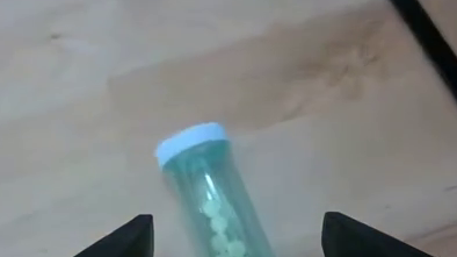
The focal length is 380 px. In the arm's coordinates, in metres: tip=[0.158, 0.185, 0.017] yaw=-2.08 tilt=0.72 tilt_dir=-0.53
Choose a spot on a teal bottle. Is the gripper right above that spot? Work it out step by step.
Teal bottle: at (223, 226)
Where the gripper would land: (231, 244)
Offset right in the image: about -0.003 m
Offset up in the image: about 0.006 m
Image right, in the arm's axes = (cos(yaw), sin(yaw)) = (cos(-2.08), sin(-2.08)) = (-0.487, -0.873)
Image up, in the arm's axes = (-sin(yaw), cos(yaw)) = (0.873, -0.487)
Move = offset right * image right + offset up * image up = -0.003 * (-0.487, -0.873) + 0.006 * (0.873, -0.487) = (0.007, 0.000) m
Target = tip + move = (0.158, 0.185) + (0.007, 0.000) = (0.165, 0.185) m
Distance to move = sqrt(0.007^2 + 0.000^2) = 0.007 m
Lined up (within 0.02 m)? 0.007 < 0.02, so yes
